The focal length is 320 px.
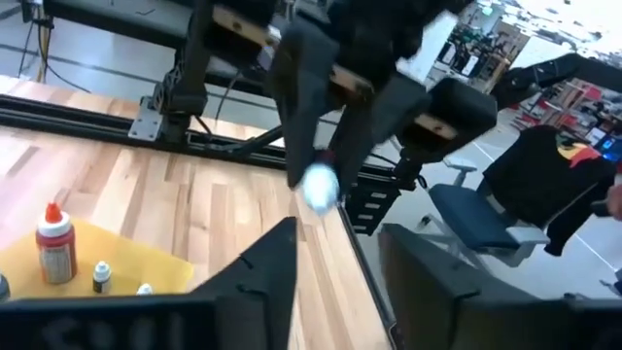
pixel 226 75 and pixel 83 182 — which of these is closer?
pixel 83 182

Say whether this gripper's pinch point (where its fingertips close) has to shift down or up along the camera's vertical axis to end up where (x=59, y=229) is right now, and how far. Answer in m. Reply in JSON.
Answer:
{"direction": "down", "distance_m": 0.038}

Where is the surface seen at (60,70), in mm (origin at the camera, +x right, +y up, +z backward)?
(-1871, 795, -2302)

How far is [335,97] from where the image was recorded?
21.0cm

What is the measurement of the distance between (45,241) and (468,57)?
6.00 m

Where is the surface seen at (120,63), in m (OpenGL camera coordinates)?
(-1.674, 0.988, -2.693)

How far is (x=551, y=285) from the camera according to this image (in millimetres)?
2296

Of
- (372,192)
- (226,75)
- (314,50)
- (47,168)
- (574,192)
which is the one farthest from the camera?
(574,192)

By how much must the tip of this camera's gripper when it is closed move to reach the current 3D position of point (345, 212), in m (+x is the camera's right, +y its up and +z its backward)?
(0.061, -0.058, -0.601)

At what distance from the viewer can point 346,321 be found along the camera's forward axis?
0.49 m

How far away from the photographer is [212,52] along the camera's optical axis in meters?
0.19

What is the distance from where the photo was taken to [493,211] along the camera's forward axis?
1.95 metres

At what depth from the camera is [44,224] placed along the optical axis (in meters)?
0.34

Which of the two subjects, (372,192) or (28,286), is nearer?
(28,286)

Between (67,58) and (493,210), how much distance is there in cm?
331.1

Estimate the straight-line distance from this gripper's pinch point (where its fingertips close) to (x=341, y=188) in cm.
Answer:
5.9

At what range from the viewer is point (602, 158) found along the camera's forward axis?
1570 mm

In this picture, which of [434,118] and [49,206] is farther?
[49,206]

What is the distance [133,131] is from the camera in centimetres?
63.3

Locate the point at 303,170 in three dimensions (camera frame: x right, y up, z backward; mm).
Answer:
(-5, 4, -159)

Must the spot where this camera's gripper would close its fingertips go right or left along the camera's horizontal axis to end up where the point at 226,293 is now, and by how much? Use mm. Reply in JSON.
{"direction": "left", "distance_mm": 26}

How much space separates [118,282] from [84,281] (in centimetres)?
3.8

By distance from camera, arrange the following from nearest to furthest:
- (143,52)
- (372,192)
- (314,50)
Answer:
(314,50)
(372,192)
(143,52)

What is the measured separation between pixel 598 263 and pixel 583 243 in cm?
27.4

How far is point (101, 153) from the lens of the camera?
587mm

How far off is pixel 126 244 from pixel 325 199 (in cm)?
35.4

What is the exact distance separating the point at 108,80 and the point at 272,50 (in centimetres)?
282.1
